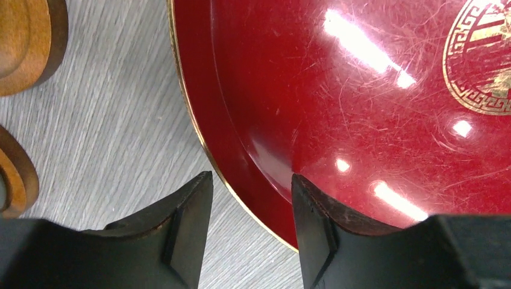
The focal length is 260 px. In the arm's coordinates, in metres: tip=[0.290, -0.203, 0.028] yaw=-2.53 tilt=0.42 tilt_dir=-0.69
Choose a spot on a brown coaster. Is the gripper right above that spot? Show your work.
Brown coaster: at (32, 18)
Spot straight below the gripper: (251, 177)
Error right in the picture ≈ -0.102 m
Error up in the picture ≈ 0.083 m
Picture right, in the arm's axes = (cos(yaw), sin(yaw)) = (cos(-2.53), sin(-2.53)) = (-0.819, -0.574)
Picture up, in the arm's axes = (-sin(yaw), cos(yaw)) = (0.574, -0.819)
Move = error right × picture right + error up × picture up = -0.102 × (-0.819, -0.574) + 0.083 × (0.574, -0.819) = (0.131, -0.009) m
Goal = tip + move = (0.290, -0.203) + (0.131, -0.009) = (0.421, -0.212) m
Length of the move = √(0.131² + (-0.009)²) = 0.131 m
Lined up (within 0.02 m)? 0.131 ≥ 0.02, so no
